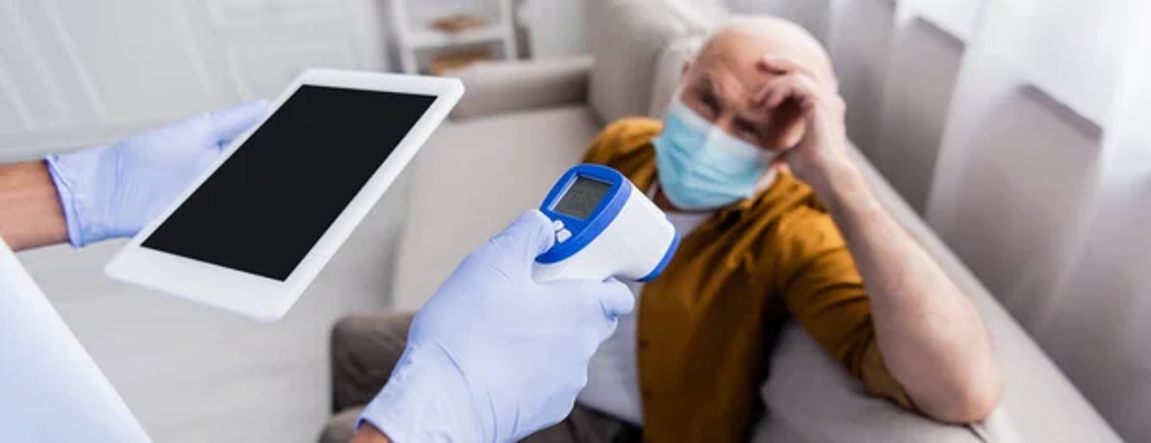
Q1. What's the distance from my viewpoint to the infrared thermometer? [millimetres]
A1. Judging by eye, the infrared thermometer is 458 mm from the camera.

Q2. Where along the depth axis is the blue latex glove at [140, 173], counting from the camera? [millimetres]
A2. The blue latex glove at [140, 173] is at a depth of 620 mm.

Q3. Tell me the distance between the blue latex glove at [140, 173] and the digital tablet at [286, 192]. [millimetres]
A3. The estimated distance from the digital tablet at [286, 192] to the blue latex glove at [140, 173] is 201 mm.

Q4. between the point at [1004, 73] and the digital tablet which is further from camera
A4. Between the digital tablet and the point at [1004, 73], the one that lies farther from the camera is the point at [1004, 73].

